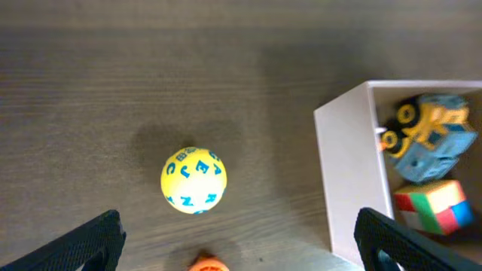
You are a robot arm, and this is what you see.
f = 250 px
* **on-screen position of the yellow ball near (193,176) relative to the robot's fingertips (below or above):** Above.
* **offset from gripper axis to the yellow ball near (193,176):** Left by 4.4 centimetres, down by 5.9 centimetres.
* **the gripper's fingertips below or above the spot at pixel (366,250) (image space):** Above.
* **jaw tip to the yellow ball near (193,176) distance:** 13.5 centimetres.
